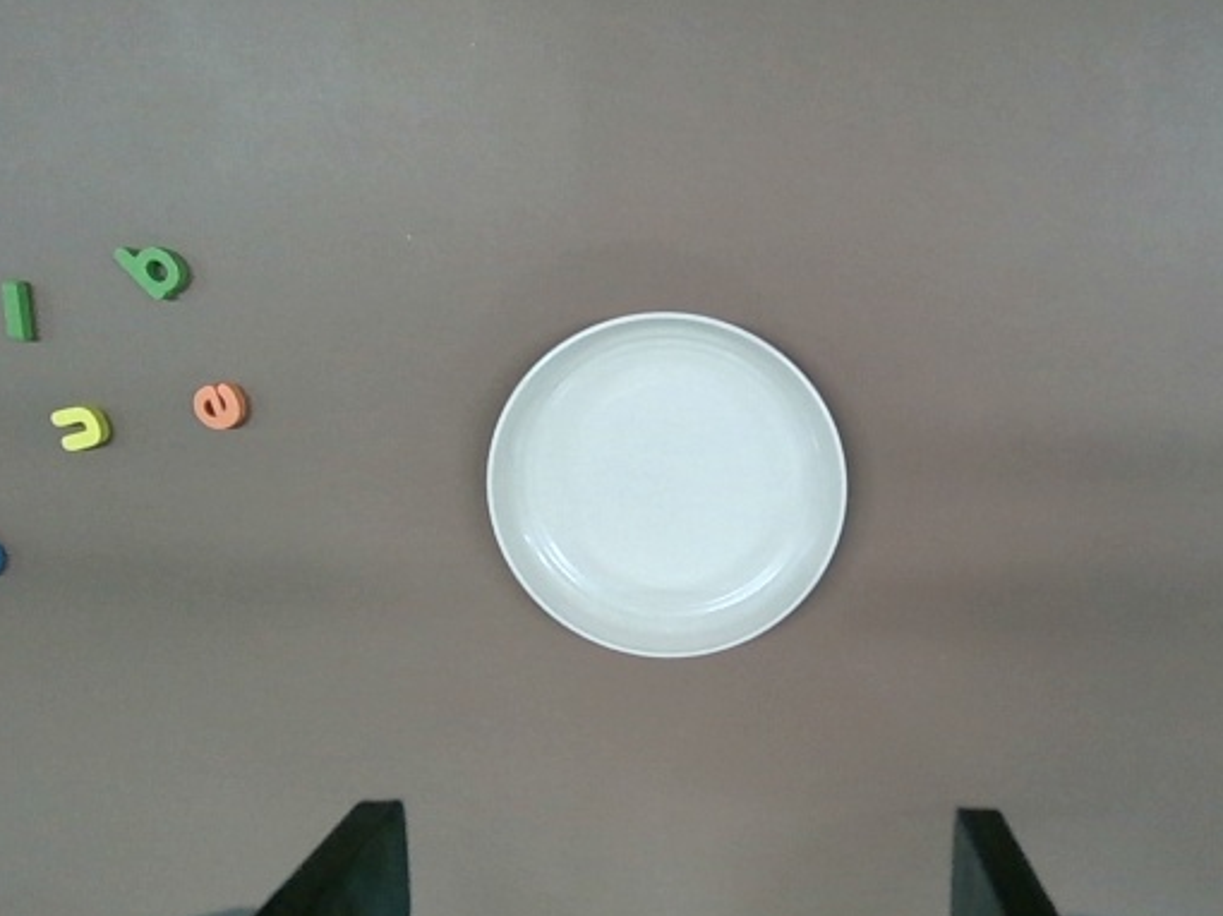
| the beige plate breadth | 0.201 meters |
